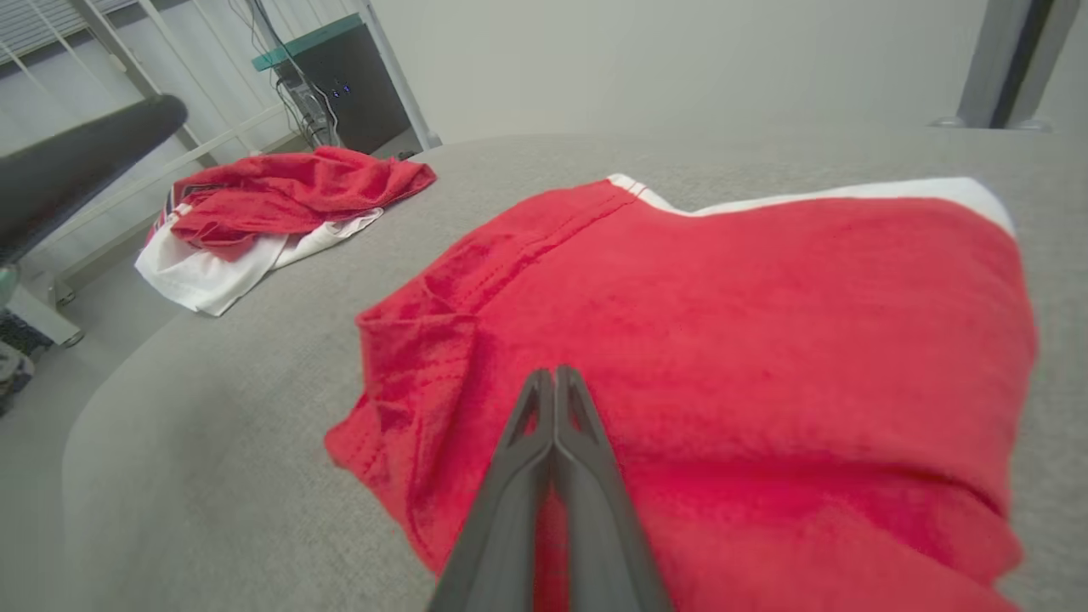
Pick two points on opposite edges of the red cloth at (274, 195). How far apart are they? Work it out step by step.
Physical size ≈ 17.5 cm
Endpoints: (174, 231), (376, 159)
Size in pixels = √((376 - 174)² + (231 - 159)²) = 214 px
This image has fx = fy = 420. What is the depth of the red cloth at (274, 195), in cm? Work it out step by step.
Distance from the camera = focal length · physical size / size in pixels = 420 · 17.5 / 214 = 34.3 cm
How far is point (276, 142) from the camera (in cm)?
244.6
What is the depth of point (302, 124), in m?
1.871
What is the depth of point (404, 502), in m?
0.095
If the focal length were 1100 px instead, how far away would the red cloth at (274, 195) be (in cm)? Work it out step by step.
Distance from the camera = focal length · physical size / size in pixels = 1100 · 17.5 / 214 = 90.0 cm
